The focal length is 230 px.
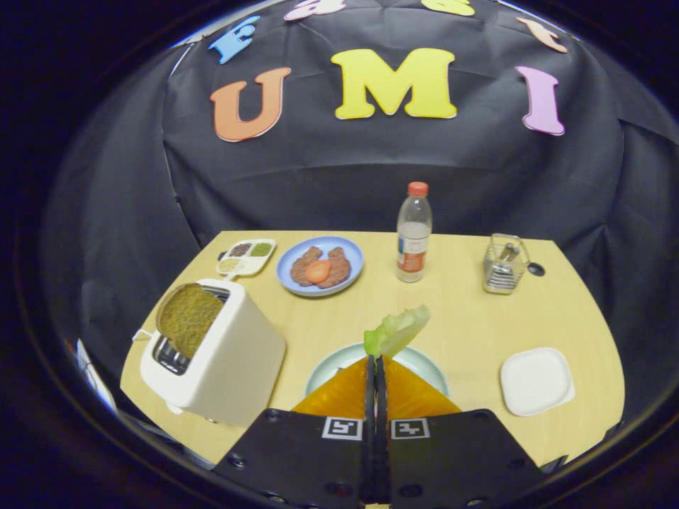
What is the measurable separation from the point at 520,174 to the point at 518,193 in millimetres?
77

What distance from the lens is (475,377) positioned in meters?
0.253

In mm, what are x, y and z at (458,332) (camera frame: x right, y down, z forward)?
(202, 159, 336)

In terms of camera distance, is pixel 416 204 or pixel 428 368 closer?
pixel 428 368

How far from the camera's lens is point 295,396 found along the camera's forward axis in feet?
0.929

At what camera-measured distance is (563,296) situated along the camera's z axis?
0.317 metres

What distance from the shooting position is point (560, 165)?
0.425 metres

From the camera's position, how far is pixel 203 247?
35.12 inches

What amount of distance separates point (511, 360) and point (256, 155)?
0.914 metres

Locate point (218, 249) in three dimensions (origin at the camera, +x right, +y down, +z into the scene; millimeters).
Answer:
(-406, -21, 677)

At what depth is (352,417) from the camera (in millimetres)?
68

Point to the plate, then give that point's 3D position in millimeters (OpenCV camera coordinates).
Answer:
[427,364], at (121, 185, 277)

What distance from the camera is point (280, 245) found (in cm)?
65.0

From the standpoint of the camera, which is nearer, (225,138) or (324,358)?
(324,358)

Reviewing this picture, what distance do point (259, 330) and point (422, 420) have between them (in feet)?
0.928

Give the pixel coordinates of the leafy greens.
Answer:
(396, 329)

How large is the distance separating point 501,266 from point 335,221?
0.563m

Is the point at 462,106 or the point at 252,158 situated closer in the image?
the point at 462,106

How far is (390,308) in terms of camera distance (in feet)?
1.370
